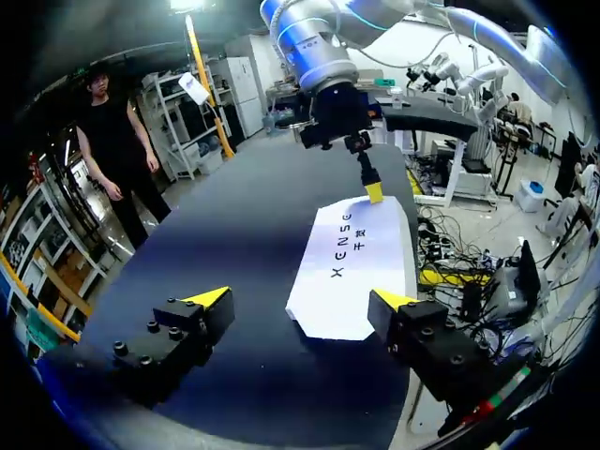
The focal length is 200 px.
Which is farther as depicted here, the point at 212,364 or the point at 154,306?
the point at 154,306

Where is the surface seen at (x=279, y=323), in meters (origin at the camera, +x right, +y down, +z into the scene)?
(-0.030, 0.145, 0.249)

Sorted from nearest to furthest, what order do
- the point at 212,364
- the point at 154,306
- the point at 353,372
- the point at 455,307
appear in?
the point at 353,372 < the point at 212,364 < the point at 154,306 < the point at 455,307

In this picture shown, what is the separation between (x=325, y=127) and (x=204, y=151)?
10.771 feet

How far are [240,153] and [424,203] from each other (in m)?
1.456

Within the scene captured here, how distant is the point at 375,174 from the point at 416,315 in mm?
245

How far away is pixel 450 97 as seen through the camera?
91.73 inches

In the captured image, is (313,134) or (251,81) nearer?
(313,134)

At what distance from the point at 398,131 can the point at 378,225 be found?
1185 mm

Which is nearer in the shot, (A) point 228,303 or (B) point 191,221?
(A) point 228,303

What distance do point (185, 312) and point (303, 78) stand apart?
302 mm

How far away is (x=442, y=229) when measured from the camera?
122.3 centimetres

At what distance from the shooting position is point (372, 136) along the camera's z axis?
207.3cm

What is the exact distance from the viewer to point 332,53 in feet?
0.683

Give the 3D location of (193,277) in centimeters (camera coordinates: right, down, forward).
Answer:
(-21.0, 11.2, 33.3)

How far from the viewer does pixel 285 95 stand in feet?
12.942

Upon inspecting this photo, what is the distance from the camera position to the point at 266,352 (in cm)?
21.7

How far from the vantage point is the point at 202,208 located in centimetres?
52.4

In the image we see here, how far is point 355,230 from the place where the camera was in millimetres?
279

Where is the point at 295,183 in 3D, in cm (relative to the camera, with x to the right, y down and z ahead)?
(-1.6, -9.9, 52.6)

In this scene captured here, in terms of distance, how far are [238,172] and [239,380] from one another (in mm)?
622

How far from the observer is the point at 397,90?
40.92 inches

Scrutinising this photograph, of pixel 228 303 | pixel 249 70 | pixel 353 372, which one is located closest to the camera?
pixel 228 303
